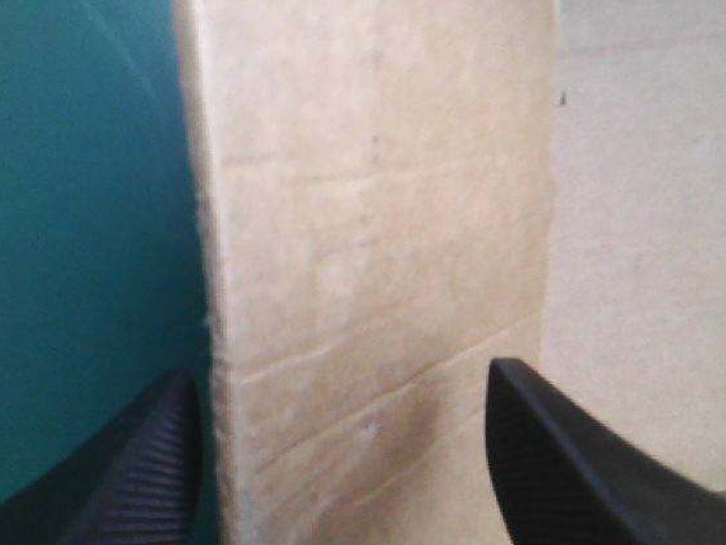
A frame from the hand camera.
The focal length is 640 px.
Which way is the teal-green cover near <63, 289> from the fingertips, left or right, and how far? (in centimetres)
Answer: 8.5 centimetres to the left
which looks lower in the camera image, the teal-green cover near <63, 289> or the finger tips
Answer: the finger tips
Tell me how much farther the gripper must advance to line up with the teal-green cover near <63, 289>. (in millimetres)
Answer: about 82 millimetres
